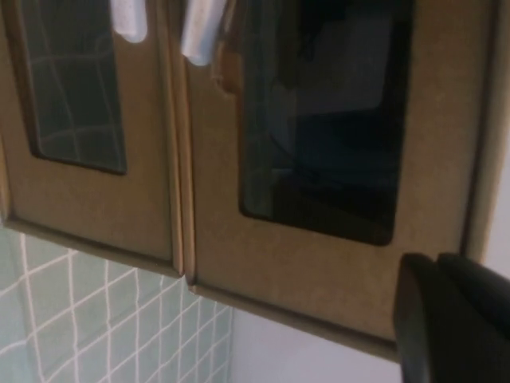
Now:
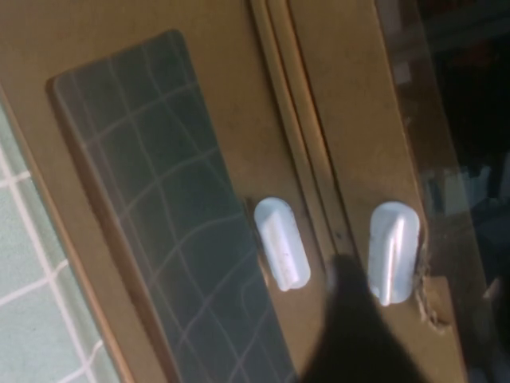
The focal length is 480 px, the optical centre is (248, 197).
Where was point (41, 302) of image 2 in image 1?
out of view
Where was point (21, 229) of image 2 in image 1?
out of view
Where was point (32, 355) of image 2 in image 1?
out of view
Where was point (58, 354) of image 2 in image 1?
out of view
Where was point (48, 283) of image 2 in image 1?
out of view
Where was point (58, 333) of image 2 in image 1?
out of view
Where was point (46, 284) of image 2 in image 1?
out of view
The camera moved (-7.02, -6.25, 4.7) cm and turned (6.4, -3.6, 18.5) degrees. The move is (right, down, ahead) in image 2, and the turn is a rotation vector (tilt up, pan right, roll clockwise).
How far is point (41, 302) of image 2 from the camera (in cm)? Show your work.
In image 1: out of view, so can't triangulate
Depth by eye ~ 23.8 cm
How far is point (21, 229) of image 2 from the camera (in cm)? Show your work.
In image 1: out of view, so can't triangulate
Depth by eye ~ 23.5 cm
